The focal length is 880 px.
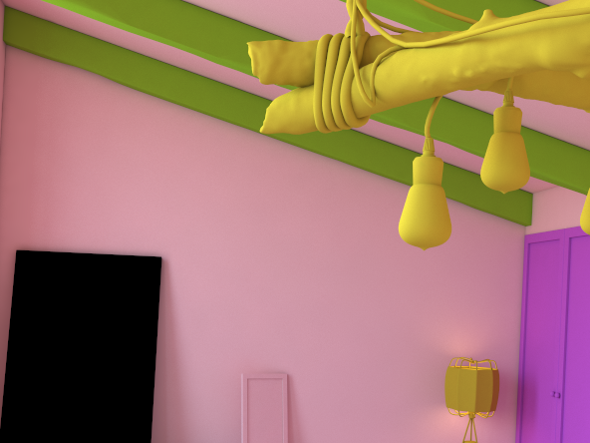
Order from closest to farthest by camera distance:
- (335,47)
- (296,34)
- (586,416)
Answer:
1. (335,47)
2. (296,34)
3. (586,416)

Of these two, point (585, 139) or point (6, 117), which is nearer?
point (585, 139)

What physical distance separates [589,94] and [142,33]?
4.19 metres

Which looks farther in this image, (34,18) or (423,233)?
(34,18)

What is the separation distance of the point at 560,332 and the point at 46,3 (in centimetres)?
468

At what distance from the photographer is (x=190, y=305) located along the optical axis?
739cm

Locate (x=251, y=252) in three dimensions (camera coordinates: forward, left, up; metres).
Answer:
(7.49, 0.36, -0.27)

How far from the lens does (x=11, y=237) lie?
286 inches

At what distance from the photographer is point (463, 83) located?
1.58 metres

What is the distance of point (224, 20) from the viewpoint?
571cm

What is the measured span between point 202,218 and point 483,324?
8.59 feet

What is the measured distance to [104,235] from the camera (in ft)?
24.1

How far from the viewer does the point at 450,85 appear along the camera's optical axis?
1.59 meters

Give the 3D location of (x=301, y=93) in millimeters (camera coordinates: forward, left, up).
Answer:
(1845, -14, 263)

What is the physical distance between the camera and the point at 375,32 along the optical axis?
16.8 ft

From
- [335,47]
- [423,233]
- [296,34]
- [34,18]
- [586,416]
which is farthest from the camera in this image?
[34,18]

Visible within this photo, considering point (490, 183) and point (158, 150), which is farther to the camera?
point (158, 150)

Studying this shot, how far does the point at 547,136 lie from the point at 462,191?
1.75 meters

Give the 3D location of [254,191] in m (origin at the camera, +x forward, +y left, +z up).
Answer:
(7.53, 0.34, 0.25)

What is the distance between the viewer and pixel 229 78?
7.21 m

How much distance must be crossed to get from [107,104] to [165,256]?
1.34m

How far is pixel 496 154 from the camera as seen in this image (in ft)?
5.92

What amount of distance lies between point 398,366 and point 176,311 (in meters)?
1.95
